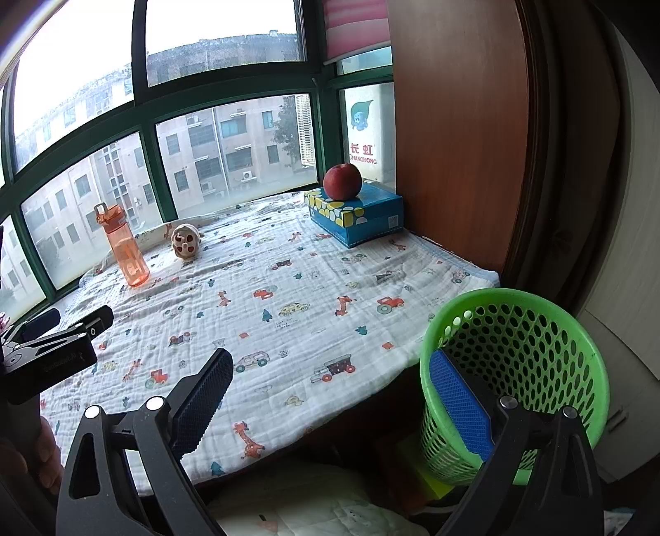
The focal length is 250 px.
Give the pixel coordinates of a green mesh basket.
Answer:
[519, 371]

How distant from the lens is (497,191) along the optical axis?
34.0 cm

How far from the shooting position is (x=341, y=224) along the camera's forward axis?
50.6 centimetres

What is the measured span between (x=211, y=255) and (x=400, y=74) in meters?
0.612

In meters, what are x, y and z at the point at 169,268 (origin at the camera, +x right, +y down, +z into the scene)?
(-0.415, -0.033, 0.569)

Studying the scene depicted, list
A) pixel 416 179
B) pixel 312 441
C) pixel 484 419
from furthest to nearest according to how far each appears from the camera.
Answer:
pixel 416 179, pixel 312 441, pixel 484 419

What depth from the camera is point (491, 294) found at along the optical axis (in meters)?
0.300

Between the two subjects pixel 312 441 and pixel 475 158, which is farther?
pixel 475 158

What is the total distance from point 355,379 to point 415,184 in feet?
1.374

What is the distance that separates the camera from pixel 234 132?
710 mm

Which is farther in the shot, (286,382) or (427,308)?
(427,308)

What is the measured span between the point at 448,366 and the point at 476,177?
15.94 inches

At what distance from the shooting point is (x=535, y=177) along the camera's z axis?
0.283m

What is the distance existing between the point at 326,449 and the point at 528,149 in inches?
22.75

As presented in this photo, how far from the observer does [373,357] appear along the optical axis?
12.01 inches

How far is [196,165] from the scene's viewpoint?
0.696 m

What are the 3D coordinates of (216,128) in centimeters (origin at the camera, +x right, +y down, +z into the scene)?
(-37.0, -50.2, 66.7)

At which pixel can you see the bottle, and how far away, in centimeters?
[123,250], 46.9 centimeters

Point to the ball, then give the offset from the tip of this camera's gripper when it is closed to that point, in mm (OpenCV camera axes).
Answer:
(187, 240), offset (-362, -139, 440)

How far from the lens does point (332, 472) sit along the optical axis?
1.035 ft
